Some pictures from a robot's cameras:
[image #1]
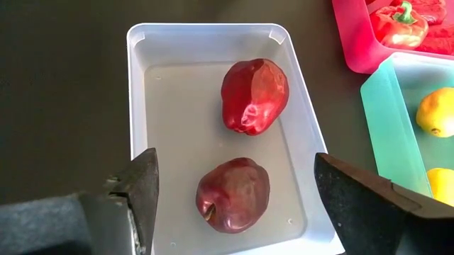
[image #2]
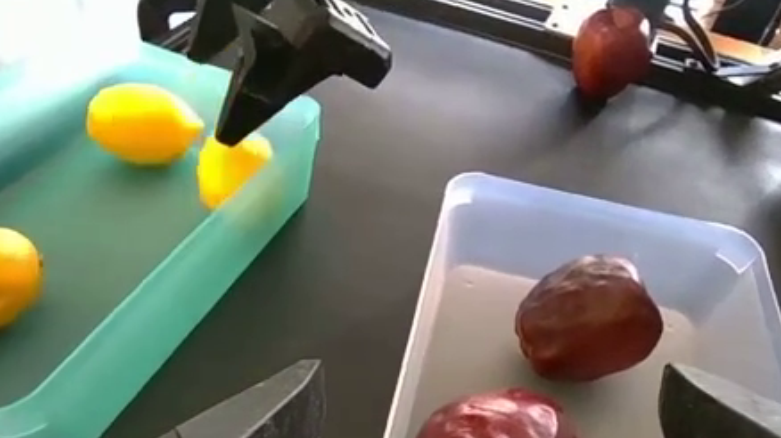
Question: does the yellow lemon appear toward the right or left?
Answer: Left

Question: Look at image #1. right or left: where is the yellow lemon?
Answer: Right

